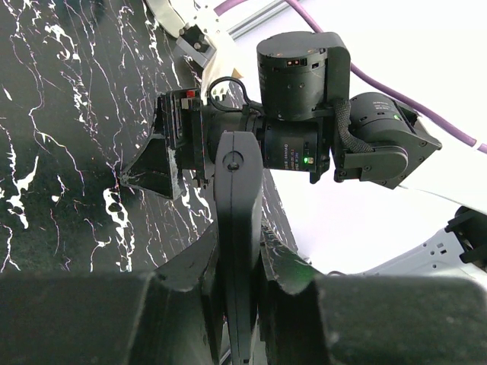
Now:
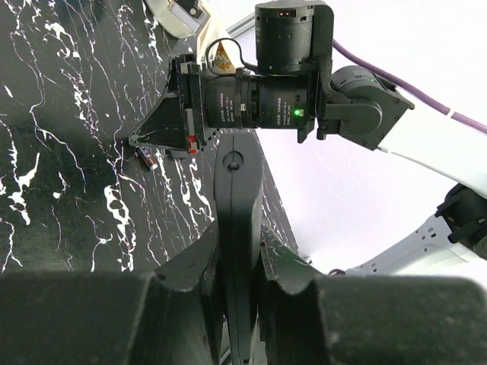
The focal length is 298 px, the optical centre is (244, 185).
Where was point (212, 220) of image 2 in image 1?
[211, 221]
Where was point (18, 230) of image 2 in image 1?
[16, 234]
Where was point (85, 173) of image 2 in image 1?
[84, 176]
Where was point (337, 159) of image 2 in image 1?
hidden
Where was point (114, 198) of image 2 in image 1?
[113, 201]
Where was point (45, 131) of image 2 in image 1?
[44, 134]
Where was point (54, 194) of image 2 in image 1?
[53, 197]
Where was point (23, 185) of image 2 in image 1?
[22, 189]
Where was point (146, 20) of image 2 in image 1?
[147, 22]
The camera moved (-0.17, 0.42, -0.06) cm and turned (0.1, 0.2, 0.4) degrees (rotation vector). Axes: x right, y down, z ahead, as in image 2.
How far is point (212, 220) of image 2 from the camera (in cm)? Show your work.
In image 1: (211, 221)
Lens distortion: small
Without the rotation = (211, 221) rotated by (-0.1, -0.2, -0.4) degrees = (210, 222)
Shift in x = 210 - 212 = -2 px, too small to triangulate
Estimated depth: about 46.7 cm
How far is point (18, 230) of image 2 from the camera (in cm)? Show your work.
In image 1: (16, 234)
Lens distortion: small
Without the rotation = (16, 234) rotated by (-0.1, -0.2, -0.4) degrees = (15, 236)
Shift in y = 236 - 230 = 6 px, too small to triangulate
Estimated depth: about 21.8 cm
